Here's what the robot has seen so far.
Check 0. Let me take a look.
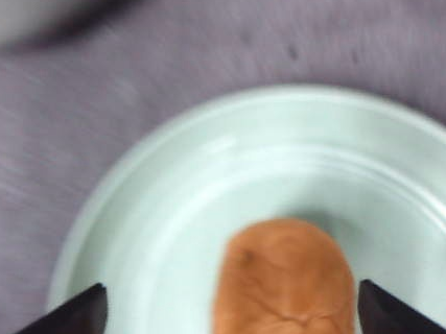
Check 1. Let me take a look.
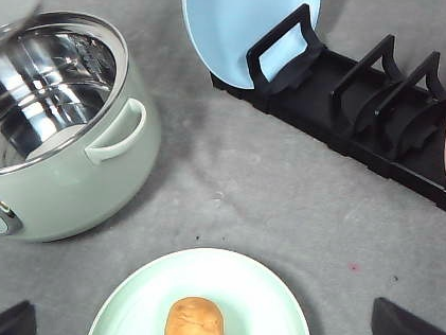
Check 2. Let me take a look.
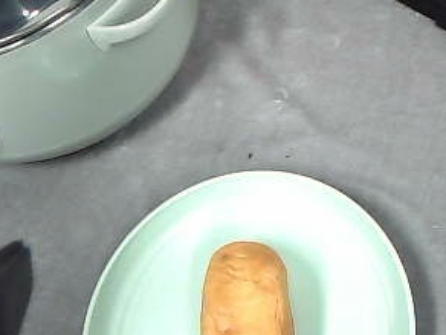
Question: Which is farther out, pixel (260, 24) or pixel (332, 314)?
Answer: For pixel (260, 24) versus pixel (332, 314), the deeper object is pixel (260, 24).

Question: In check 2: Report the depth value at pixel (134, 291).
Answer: Relative to the camera, pixel (134, 291) sits at a depth of 18.2 inches.

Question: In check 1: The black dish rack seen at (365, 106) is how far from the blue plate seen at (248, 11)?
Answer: A string stretched from the blue plate seen at (248, 11) to the black dish rack seen at (365, 106) would measure 7.0 inches.

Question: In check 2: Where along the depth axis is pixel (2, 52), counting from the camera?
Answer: As far as I can tell, pixel (2, 52) is 16.9 inches from the camera.

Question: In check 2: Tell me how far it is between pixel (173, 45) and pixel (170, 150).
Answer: Measured point to point, pixel (173, 45) and pixel (170, 150) are 3.1 inches apart.

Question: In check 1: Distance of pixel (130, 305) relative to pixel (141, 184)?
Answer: A string stretched from pixel (141, 184) to pixel (130, 305) would measure 5.3 inches.

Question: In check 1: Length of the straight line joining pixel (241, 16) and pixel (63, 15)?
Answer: The distance of pixel (241, 16) from pixel (63, 15) is about 7.9 inches.

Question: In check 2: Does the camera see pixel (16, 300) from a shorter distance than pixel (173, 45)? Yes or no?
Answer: yes

